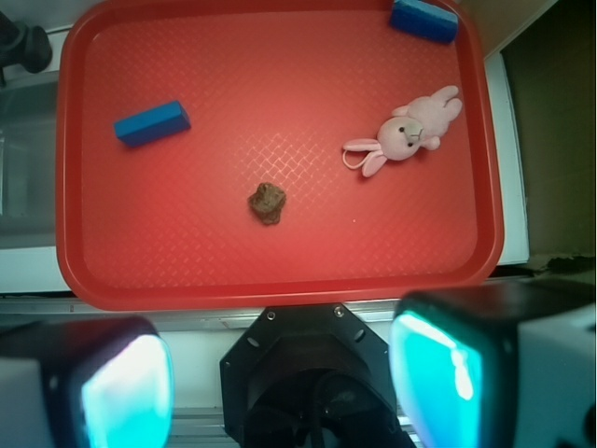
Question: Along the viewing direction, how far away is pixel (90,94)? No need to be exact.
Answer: 11 inches or so.

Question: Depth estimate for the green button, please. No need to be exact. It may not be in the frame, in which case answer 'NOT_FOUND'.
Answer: NOT_FOUND

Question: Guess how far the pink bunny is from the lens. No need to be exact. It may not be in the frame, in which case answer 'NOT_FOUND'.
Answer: It's about 10 inches away.

